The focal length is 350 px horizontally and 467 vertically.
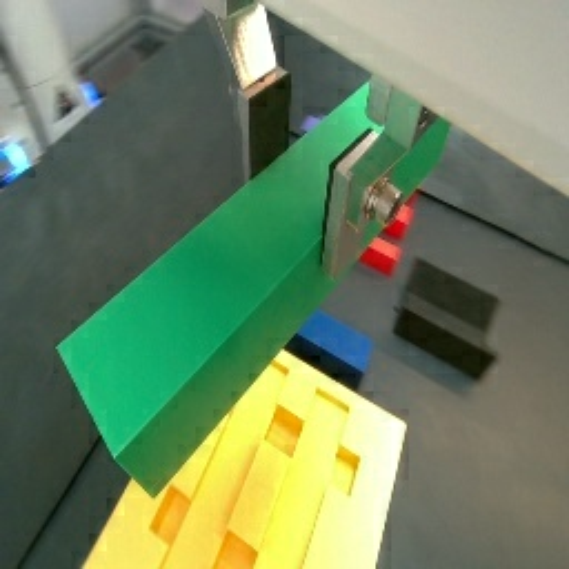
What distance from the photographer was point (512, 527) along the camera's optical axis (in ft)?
1.227

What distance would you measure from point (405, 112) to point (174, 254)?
0.308 ft

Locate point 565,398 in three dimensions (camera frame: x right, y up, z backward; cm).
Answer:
(37.0, -10.8, -44.3)

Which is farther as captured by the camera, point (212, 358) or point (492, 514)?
point (492, 514)

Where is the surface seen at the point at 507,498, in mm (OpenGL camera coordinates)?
(259, -179, -387)

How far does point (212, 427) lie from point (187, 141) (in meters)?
0.427

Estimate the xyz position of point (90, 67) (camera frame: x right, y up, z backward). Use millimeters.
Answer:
(-454, 398, -833)

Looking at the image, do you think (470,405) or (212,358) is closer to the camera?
(212,358)

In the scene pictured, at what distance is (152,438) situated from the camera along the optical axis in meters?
0.116

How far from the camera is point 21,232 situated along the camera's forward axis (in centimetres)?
35.7

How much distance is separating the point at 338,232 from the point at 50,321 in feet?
1.182

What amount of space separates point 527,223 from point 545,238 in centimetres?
3.2

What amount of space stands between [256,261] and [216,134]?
449 mm

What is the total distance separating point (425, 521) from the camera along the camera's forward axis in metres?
0.375

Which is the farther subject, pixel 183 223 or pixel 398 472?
pixel 183 223

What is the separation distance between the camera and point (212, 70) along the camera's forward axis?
0.548m

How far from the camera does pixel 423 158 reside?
201 millimetres

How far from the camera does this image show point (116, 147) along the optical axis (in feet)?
1.422

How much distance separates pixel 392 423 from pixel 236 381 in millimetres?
274

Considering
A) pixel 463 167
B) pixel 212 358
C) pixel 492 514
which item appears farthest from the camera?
pixel 463 167

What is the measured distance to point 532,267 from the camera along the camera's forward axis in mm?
542

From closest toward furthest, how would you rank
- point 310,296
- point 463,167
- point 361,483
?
1. point 310,296
2. point 361,483
3. point 463,167

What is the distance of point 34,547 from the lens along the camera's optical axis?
1.154 feet
